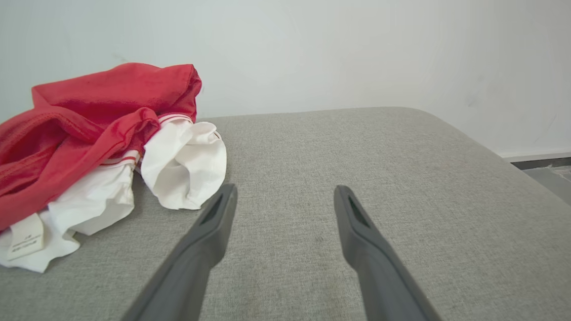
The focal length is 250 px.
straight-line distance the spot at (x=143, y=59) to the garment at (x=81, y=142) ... 16.1 inches.
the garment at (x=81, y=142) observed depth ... 8.2 inches.
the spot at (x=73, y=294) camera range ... 6.3 inches.
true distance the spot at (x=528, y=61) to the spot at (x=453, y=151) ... 23.5 inches.
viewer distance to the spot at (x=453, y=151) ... 12.2 inches.
